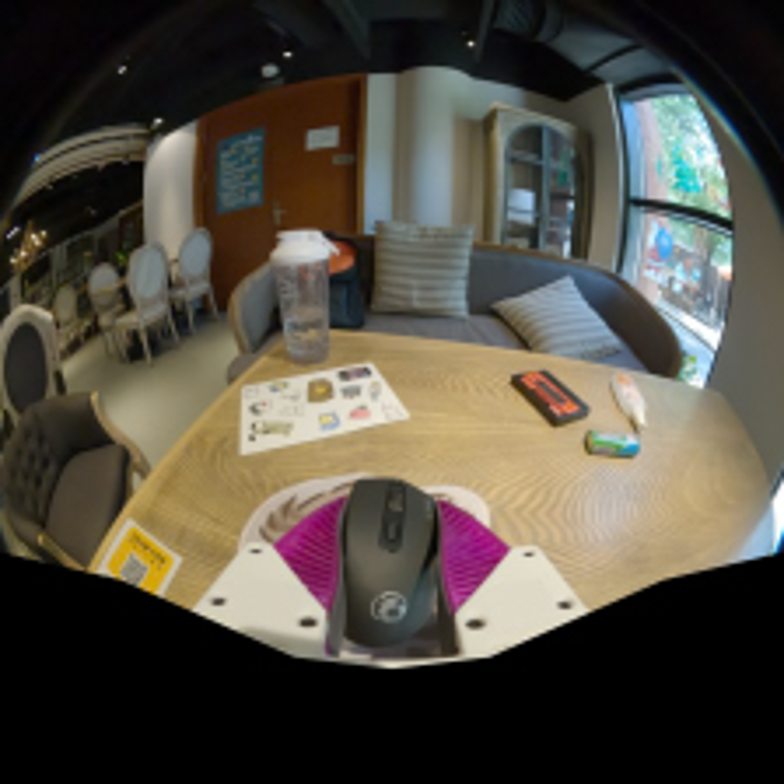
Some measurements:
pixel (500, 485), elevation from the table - 0.000 m.
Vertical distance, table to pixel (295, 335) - 0.058 m.
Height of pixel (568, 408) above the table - 0.015 m.
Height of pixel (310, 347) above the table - 0.034 m.
